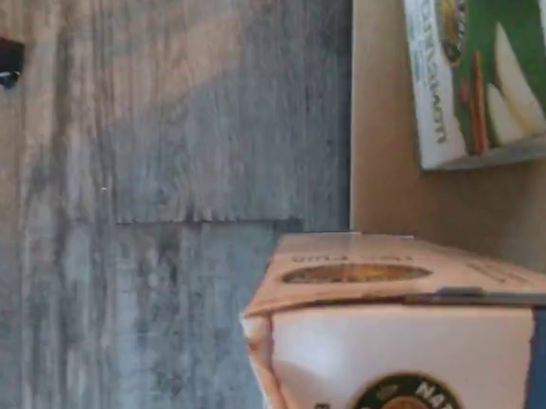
What's the range from the camera to point (27, 341) in centimetres?
Answer:
40.4 centimetres
I'm wondering how far point (27, 341) is from point (224, 379). Use centimetres.
Answer:
14.2 centimetres
Guess how far point (243, 404) is from the lens. Use centimetres.
Answer:
39.9 centimetres
Estimate how far from the lens point (125, 223) is. Use centimetres.
Answer:
40.4 centimetres
